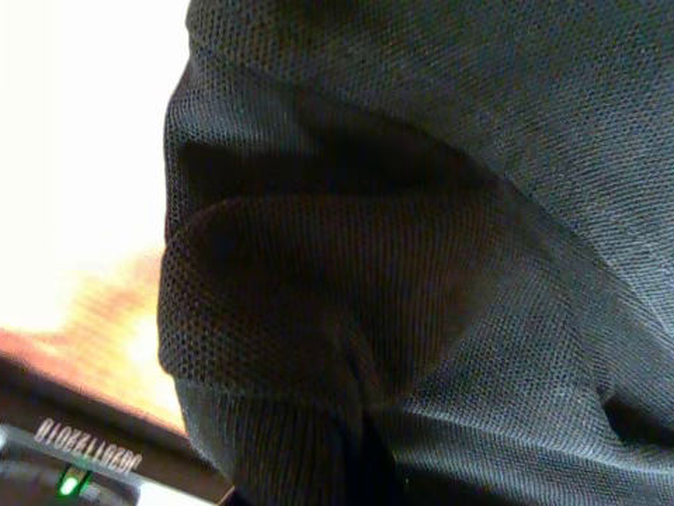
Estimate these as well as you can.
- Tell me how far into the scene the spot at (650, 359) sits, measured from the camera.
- It's 13.5 centimetres away.
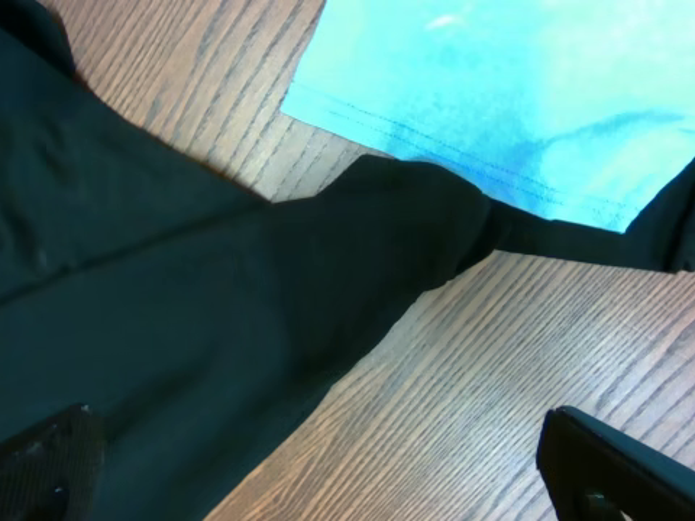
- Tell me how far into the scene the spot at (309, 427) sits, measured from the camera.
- It's 27.3 centimetres away.
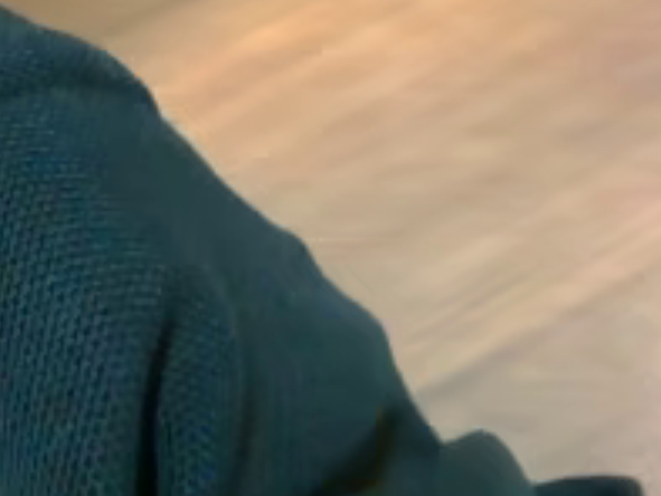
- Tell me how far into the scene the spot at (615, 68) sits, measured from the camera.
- It's 39.1 centimetres away.
